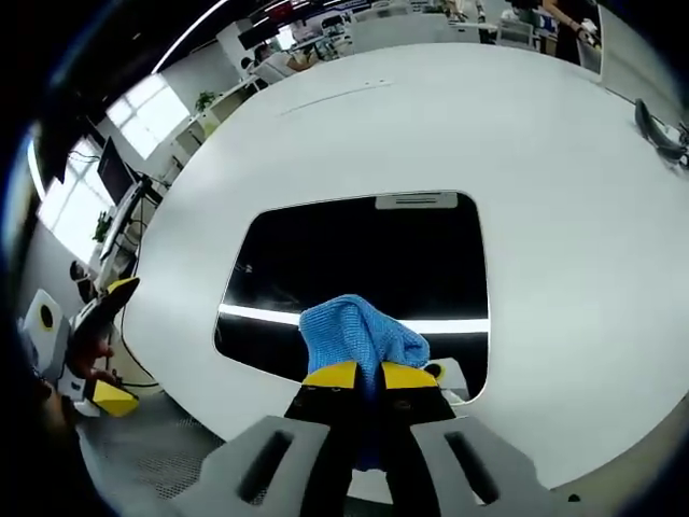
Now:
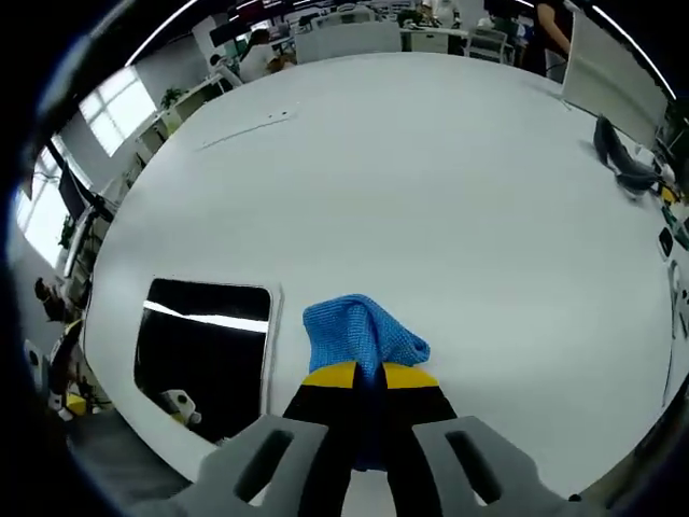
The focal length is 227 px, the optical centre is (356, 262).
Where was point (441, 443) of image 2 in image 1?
on the gripper
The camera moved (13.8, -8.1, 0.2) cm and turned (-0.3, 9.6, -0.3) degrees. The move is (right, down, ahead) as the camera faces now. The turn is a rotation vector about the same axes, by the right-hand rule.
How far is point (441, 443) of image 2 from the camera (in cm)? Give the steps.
In image 1: it moves with the camera, so can't triangulate
Depth by eye ≈ 4.7 cm
